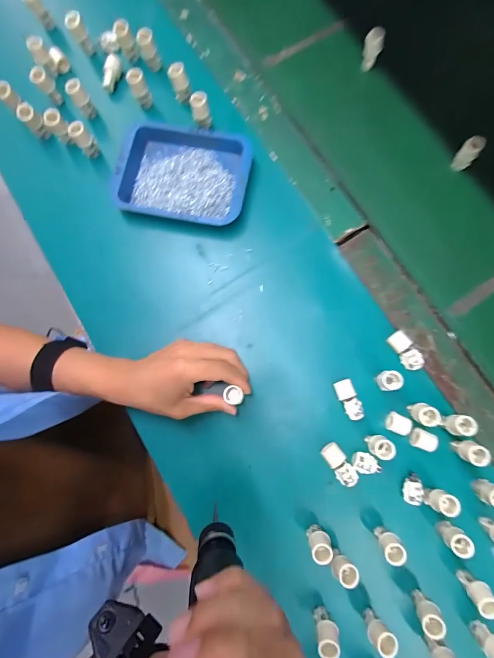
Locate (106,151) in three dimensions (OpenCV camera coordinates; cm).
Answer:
(-19.0, -24.4, 44.3)

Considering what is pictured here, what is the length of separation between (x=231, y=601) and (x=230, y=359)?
0.206m

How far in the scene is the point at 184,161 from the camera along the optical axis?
0.406 metres

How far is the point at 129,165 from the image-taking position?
16.35 inches

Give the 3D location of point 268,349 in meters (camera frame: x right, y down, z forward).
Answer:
(0.026, 0.021, 0.377)

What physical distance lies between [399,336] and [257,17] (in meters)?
0.677

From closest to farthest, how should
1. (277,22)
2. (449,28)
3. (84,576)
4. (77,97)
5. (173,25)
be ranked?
(84,576)
(77,97)
(173,25)
(449,28)
(277,22)

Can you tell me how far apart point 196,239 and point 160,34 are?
12.64 inches

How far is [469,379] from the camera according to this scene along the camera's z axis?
361 millimetres

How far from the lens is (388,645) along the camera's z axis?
295 millimetres

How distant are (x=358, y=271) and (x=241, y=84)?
30.1 cm

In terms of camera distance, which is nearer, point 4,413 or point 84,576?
point 4,413

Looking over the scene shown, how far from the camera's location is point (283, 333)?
1.237ft

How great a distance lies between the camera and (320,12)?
0.571 meters

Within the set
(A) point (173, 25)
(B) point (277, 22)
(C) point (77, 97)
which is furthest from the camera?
(B) point (277, 22)

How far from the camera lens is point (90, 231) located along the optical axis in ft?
1.367

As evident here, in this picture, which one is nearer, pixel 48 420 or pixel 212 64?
pixel 48 420

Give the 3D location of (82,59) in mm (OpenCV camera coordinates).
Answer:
(-229, -379, 452)

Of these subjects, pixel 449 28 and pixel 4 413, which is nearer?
pixel 4 413

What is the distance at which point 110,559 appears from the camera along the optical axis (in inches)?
13.49

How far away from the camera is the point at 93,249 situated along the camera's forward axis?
0.413 m

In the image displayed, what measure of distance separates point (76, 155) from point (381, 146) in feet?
1.407

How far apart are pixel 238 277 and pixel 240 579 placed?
11.57 inches
